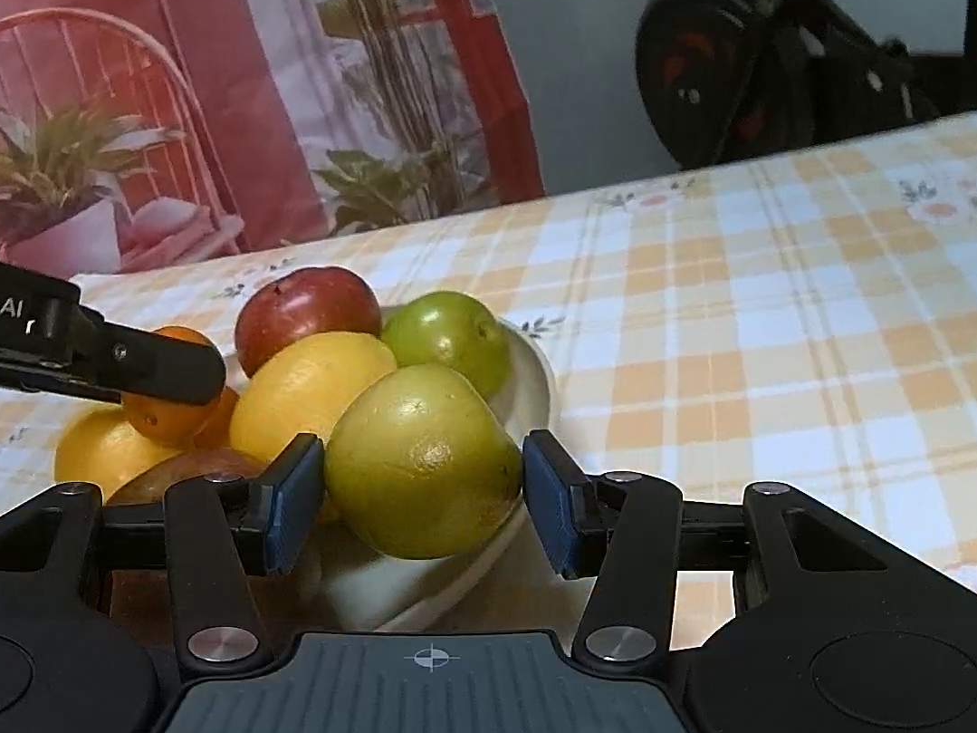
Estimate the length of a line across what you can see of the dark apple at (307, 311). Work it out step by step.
Physical size ≈ 5.7 cm
Endpoints: (234, 335), (372, 291)
Size in the image = √((372 − 234)² + (335 − 291)²) = 145 px
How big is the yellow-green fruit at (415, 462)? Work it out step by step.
Physical size ≈ 3.9 cm
Endpoints: (364, 390), (476, 547)
Size in the image = √((476 − 364)² + (547 − 390)²) = 193 px
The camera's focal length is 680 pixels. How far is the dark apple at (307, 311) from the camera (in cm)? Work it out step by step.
Depth = focal length × physical size ÷ size in the image = 680 × 5.7 ÷ 145 = 26.7 cm
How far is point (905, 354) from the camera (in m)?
0.19
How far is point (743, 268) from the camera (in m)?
0.28
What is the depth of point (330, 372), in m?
0.20
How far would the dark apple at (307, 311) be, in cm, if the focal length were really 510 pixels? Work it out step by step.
Depth = focal length × physical size ÷ size in the image = 510 × 5.7 ÷ 145 = 20.0 cm
